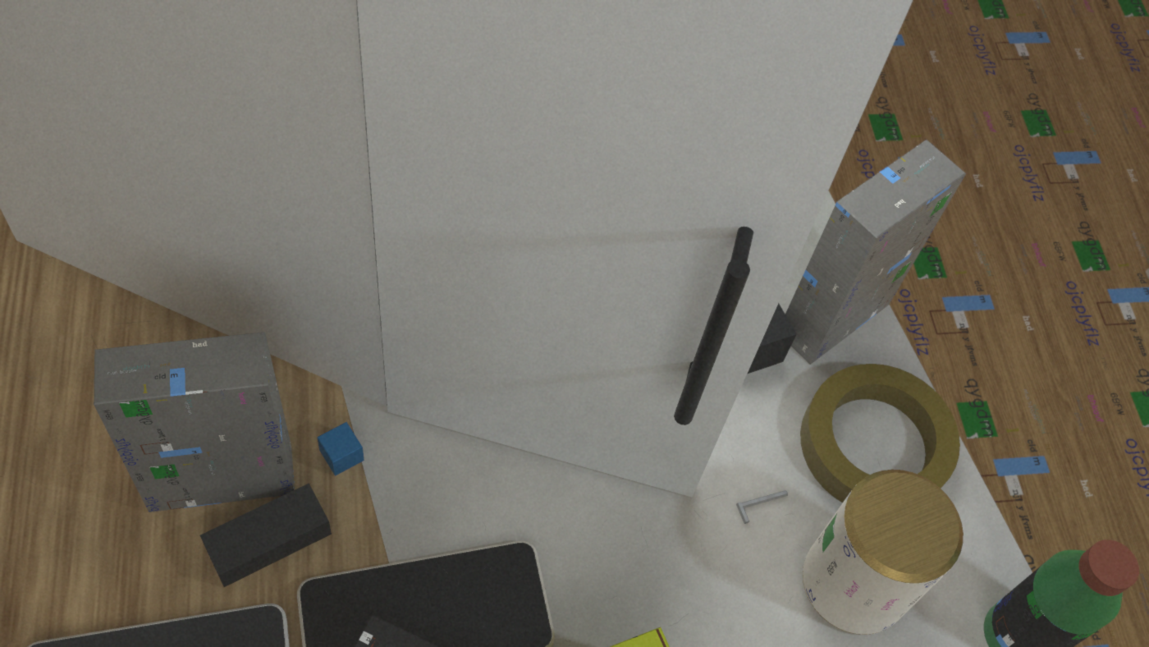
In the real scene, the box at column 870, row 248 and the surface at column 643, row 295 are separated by 0.204 m, point to point.
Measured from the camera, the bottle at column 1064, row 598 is 0.740 m away.
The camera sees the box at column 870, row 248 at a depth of 0.800 m.
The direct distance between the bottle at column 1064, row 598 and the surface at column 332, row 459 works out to 0.472 m.
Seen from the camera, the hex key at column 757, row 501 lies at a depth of 0.865 m.
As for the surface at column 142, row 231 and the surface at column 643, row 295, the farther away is the surface at column 142, row 231.
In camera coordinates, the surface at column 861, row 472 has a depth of 0.862 m.
